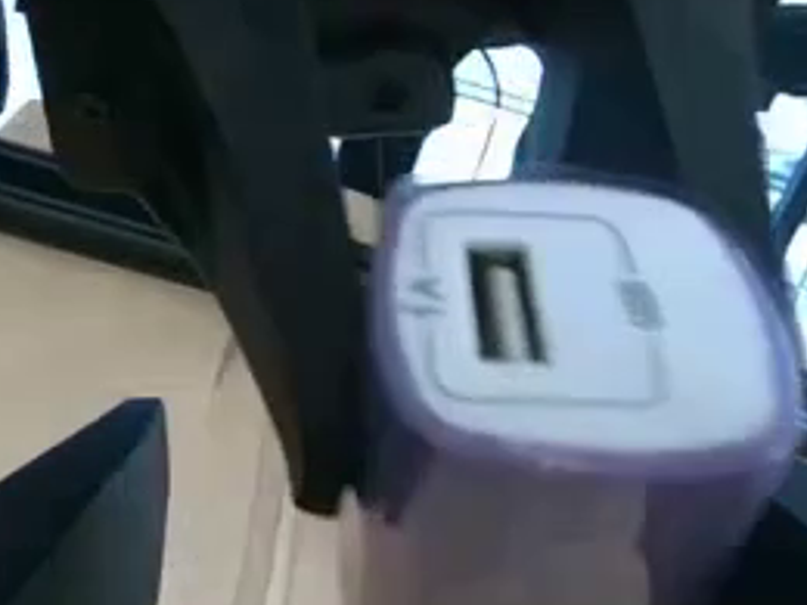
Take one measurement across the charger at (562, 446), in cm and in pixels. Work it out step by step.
Real size ≈ 2.7 cm
Endpoints: (376, 425), (783, 471)
Size in pixels = √((783 − 376)² + (471 − 425)²) = 410 px
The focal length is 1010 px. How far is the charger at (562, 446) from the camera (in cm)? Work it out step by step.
Depth = focal length × real size / size in pixels = 1010 × 2.7 / 410 = 6.7 cm
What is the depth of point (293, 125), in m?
0.093
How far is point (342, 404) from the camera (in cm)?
8.2
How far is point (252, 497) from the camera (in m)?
0.441
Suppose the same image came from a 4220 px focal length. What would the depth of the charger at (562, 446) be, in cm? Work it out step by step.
Depth = focal length × real size / size in pixels = 4220 × 2.7 / 410 = 27.8 cm
